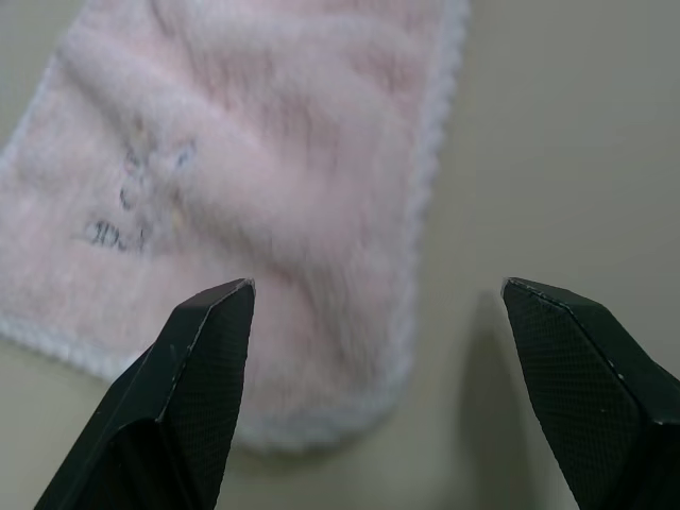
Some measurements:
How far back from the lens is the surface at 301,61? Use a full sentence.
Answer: The distance from the camera to the surface at 301,61 is 15.2 cm.
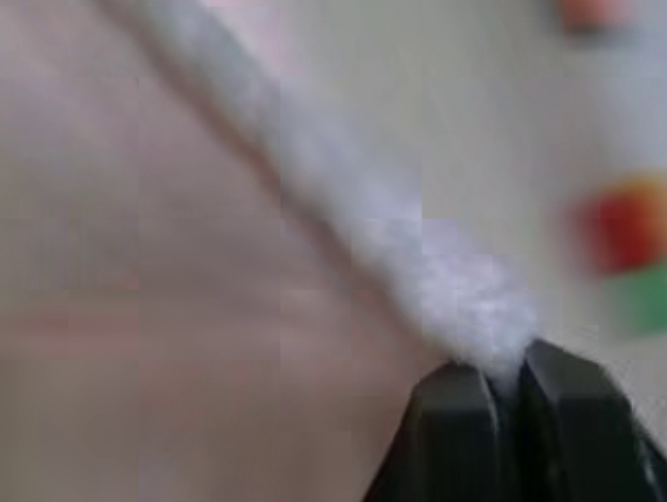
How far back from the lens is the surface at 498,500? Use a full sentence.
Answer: The distance from the camera to the surface at 498,500 is 6.6 cm.
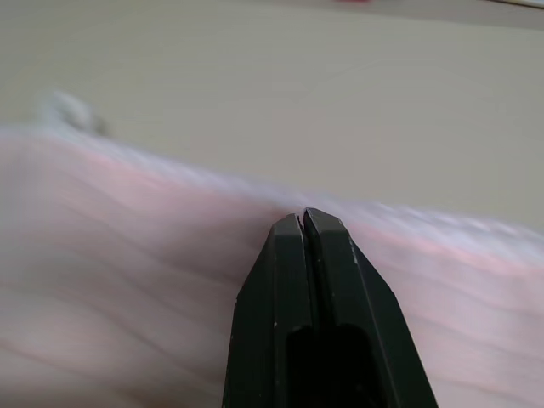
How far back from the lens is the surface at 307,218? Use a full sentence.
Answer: The distance from the camera to the surface at 307,218 is 7.8 cm.
